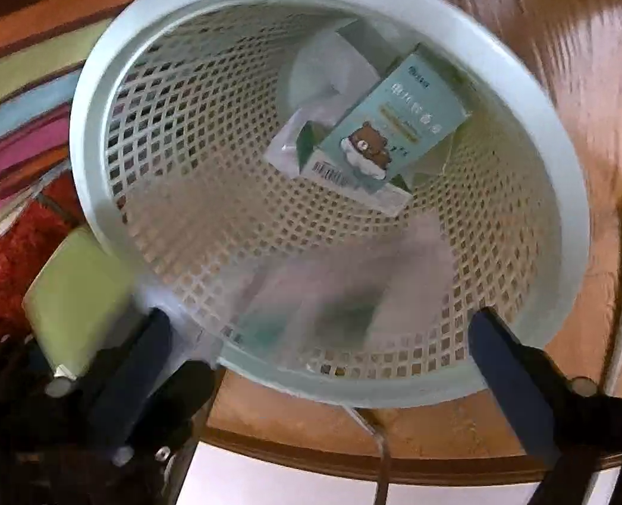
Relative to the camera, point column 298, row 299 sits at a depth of 26.8 cm.
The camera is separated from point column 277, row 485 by 92.7 cm.
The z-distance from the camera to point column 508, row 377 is 8.4 cm.
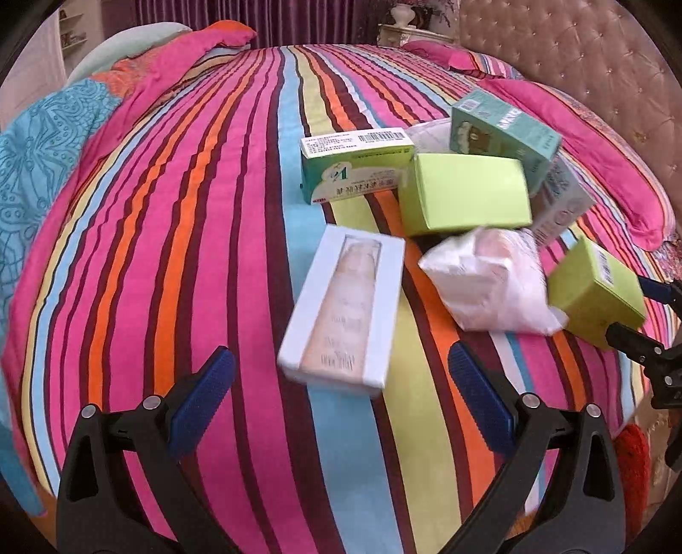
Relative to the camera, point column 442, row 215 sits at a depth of 14.1 cm.
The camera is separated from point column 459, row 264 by 12.2 cm.
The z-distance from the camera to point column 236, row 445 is 10.8 cm.
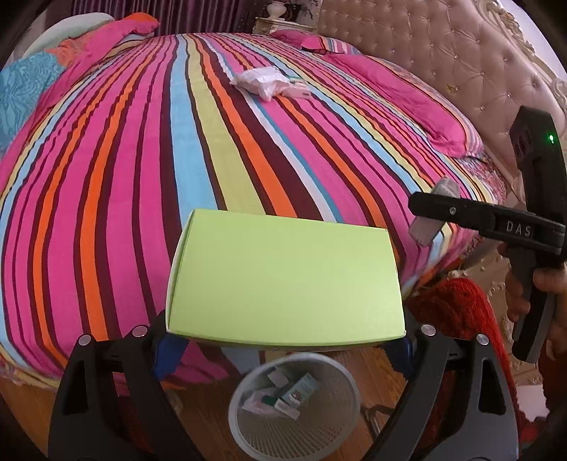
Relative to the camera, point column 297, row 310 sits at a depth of 6.3 cm.
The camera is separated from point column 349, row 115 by 34.7 cm.
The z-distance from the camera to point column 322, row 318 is 6.3 cm.
